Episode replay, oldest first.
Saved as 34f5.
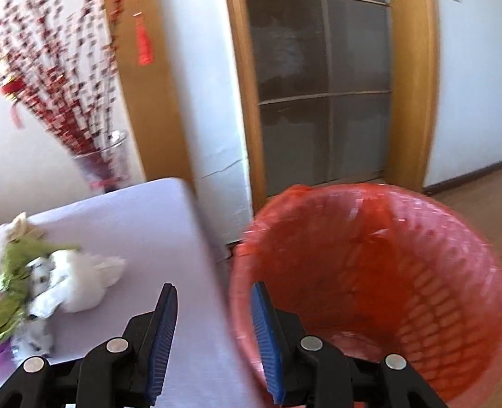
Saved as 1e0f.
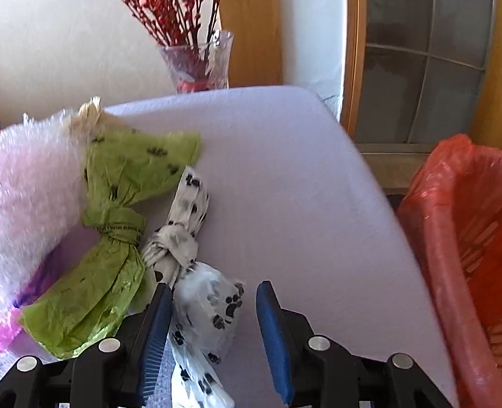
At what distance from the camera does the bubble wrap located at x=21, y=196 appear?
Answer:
0.123 m
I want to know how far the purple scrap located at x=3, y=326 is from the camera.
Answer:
0.101 m
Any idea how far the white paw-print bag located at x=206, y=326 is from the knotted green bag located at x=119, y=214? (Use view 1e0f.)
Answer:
0.085 m
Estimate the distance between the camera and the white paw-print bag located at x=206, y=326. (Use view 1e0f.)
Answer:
0.098 m
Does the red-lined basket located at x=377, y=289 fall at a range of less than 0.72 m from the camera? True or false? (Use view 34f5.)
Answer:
True
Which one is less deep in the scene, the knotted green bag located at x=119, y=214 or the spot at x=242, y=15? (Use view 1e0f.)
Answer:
The knotted green bag located at x=119, y=214
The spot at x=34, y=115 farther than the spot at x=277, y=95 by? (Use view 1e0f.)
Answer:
0.478 m
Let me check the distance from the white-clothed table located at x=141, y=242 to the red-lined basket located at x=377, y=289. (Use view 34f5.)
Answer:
0.329 m
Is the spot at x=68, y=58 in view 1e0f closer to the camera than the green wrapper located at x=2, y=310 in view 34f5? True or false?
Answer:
False
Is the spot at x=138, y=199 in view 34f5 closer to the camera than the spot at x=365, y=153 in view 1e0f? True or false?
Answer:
True
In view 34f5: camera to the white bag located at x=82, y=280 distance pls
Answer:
0.206 m
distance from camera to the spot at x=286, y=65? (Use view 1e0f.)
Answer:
0.781 m
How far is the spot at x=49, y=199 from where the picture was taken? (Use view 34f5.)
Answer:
0.847 m
